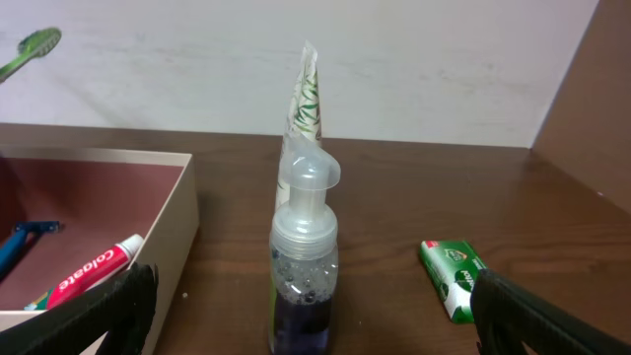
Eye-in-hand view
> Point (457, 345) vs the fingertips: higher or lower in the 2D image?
lower
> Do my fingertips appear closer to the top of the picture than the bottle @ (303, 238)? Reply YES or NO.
NO
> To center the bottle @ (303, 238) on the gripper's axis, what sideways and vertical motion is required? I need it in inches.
left: 0.2in, down: 1.5in
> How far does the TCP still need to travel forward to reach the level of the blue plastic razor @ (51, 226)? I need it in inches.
8.2in
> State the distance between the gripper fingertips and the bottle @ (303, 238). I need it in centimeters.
8.9cm
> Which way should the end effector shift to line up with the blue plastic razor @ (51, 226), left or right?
left
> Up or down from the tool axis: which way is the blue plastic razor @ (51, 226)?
down
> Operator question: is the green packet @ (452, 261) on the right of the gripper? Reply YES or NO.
YES
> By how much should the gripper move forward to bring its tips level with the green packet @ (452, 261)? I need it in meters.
0.183m
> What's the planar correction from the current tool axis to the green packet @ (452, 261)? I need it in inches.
right: 5.4in, down: 5.4in
